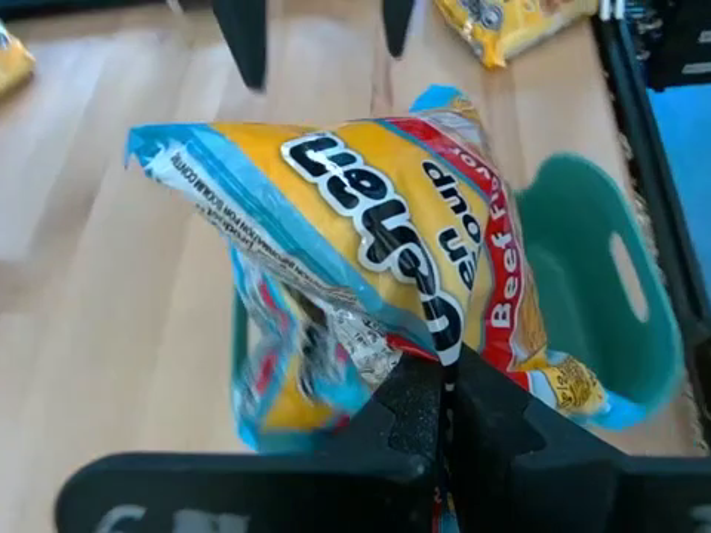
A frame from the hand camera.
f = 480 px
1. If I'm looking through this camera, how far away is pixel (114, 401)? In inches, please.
13.1 inches.
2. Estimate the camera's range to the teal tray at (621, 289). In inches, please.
9.4 inches.
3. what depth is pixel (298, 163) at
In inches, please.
3.7 inches.
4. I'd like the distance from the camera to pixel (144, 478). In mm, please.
37 millimetres.
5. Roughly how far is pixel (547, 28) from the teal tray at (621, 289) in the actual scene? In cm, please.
25.8 centimetres.
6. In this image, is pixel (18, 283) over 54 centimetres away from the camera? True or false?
False.
